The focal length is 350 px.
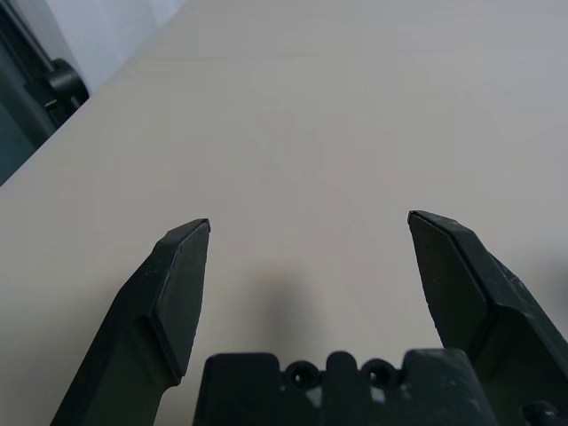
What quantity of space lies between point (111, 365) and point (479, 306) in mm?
79

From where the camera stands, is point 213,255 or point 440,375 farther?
point 213,255

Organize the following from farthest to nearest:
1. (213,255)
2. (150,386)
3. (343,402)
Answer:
(213,255)
(150,386)
(343,402)

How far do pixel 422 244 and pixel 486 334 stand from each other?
0.039 metres

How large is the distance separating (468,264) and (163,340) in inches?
2.96

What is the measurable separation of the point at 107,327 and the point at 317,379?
4.5cm

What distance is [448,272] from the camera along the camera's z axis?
0.094 m

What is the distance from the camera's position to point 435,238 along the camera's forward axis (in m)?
0.103

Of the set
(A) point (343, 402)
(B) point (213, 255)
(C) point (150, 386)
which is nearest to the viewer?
(A) point (343, 402)

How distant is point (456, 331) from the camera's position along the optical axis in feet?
0.289

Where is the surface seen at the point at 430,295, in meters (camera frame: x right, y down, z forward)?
(0.044, 0.024, 0.105)

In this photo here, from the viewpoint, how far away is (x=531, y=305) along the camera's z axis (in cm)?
7.3

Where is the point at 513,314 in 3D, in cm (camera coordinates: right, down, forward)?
(4.8, 2.1, 7.3)

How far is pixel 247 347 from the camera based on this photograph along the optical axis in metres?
0.173

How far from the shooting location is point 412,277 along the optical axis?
0.639ft

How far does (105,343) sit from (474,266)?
0.084 meters

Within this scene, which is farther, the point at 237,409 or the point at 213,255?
the point at 213,255

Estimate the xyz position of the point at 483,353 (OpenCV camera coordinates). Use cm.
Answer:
(4.6, 3.2, 8.0)

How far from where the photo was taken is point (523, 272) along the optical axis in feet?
0.630

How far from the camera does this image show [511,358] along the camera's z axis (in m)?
0.074

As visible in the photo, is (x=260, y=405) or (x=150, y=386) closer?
(x=260, y=405)

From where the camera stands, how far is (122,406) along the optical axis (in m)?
0.068
